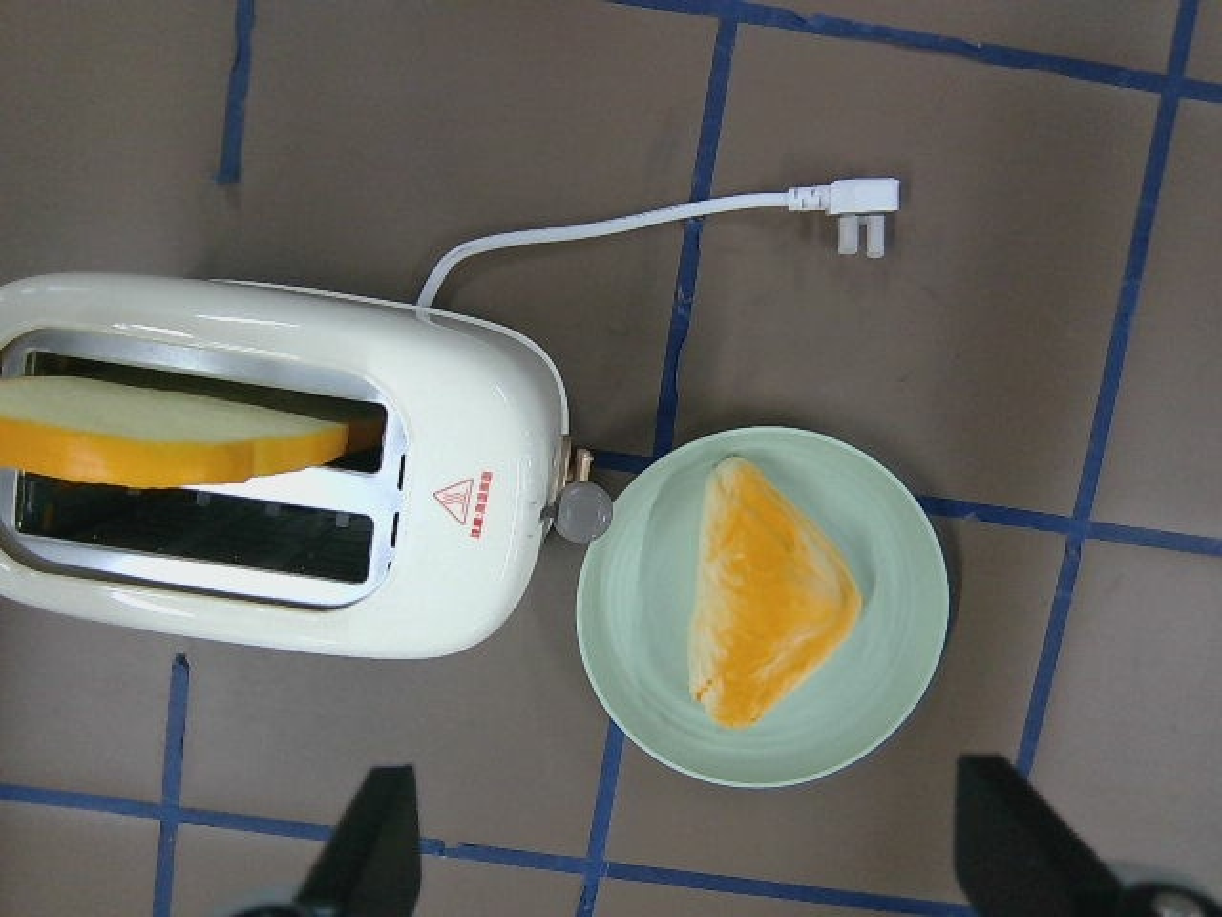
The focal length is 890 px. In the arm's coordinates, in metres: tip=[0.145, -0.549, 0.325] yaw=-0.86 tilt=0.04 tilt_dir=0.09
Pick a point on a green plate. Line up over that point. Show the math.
Green plate: pixel (638, 572)
Going straight down, the gripper lands at: (625, 522)
Error right in the picture ≈ 0.006 m
Error up in the picture ≈ -0.029 m
Picture right, in the arm's axes = (cos(yaw), sin(yaw)) = (cos(-0.86), sin(-0.86)) = (0.652, -0.758)
Picture up, in the arm's axes = (-sin(yaw), cos(yaw)) = (0.758, 0.652)
Move = error right × picture right + error up × picture up = 0.006 × (0.652, -0.758) + (-0.029) × (0.758, 0.652) = (-0.018, -0.023) m
New position = tip + move = (0.145, -0.549) + (-0.018, -0.023) = (0.127, -0.572) m
Length of the move = √((-0.018)² + (-0.023)²) = 0.029 m
Already lined up (within 0.02 m)? 0.029 ≥ 0.02, so no
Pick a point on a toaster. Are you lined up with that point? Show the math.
Toaster: pixel (396, 553)
Going straight down, the gripper lands at: (625, 522)
Error right in the picture ≈ -0.088 m
Error up in the picture ≈ 0.013 m (measured parallel to the ground, though from here the point appears below the landing spot)
Picture right, in the arm's axes = (cos(yaw), sin(yaw)) = (cos(-0.86), sin(-0.86)) = (0.652, -0.758)
Picture up, in the arm's axes = (-sin(yaw), cos(yaw)) = (0.758, 0.652)
Move = error right × picture right + error up × picture up = -0.088 × (0.652, -0.758) + 0.013 × (0.758, 0.652) = (-0.048, 0.075) m
New position = tip + move = (0.145, -0.549) + (-0.048, 0.075) = (0.097, -0.474) m
Length of the move = √((-0.048)² + 0.075²) = 0.089 m
Lined up (within 0.02 m)? 0.089 ≥ 0.02, so no
